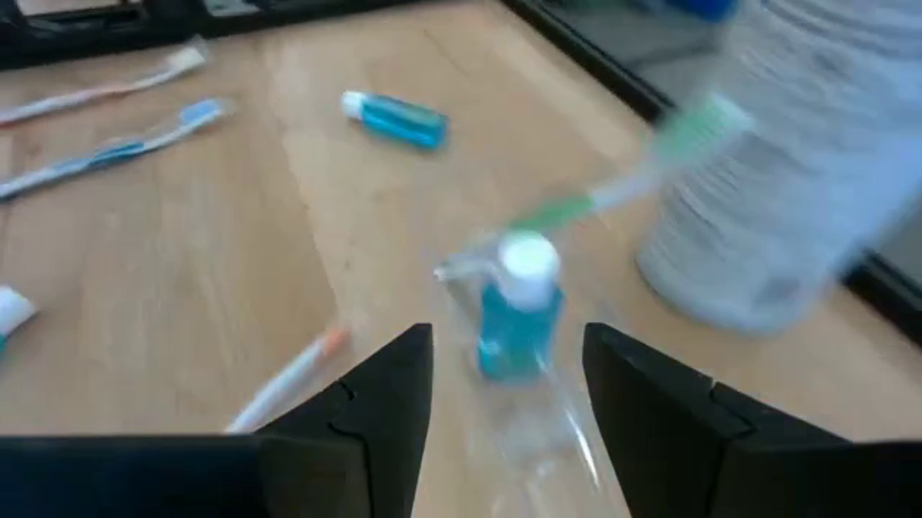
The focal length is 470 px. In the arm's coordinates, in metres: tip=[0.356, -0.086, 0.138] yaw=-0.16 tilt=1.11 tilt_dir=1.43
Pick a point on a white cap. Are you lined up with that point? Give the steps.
White cap: at (526, 272)
Spot straight below the gripper: (493, 511)
Error right in the image: about 0.011 m
Error up in the image: about 0.056 m
Image right, in the arm's axes = (cos(yaw), sin(yaw)) = (cos(-0.16), sin(-0.16)) = (0.987, -0.159)
Image up, in the arm's axes = (-sin(yaw), cos(yaw)) = (0.159, 0.987)
Move = error right * image right + error up * image up = 0.011 * (0.987, -0.159) + 0.056 * (0.159, 0.987) = (0.020, 0.054) m
Goal = tip + move = (0.356, -0.086) + (0.020, 0.054) = (0.376, -0.032) m
Length of the move = sqrt(0.020^2 + 0.054^2) = 0.058 m
Lined up (within 0.02 m)? 0.058 >= 0.02, so no
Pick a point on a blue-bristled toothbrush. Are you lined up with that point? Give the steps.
Blue-bristled toothbrush: at (209, 110)
Spot straight below the gripper: (493, 511)
Error right in the image: about -0.232 m
Error up in the image: about 0.303 m
Image right, in the arm's axes = (cos(yaw), sin(yaw)) = (cos(-0.16), sin(-0.16)) = (0.987, -0.159)
Image up, in the arm's axes = (-sin(yaw), cos(yaw)) = (0.159, 0.987)
Move = error right * image right + error up * image up = -0.232 * (0.987, -0.159) + 0.303 * (0.159, 0.987) = (-0.181, 0.336) m
Goal = tip + move = (0.356, -0.086) + (-0.181, 0.336) = (0.175, 0.250) m
Length of the move = sqrt((-0.181)^2 + 0.336^2) = 0.382 m
Lined up (within 0.02 m)? 0.382 >= 0.02, so no
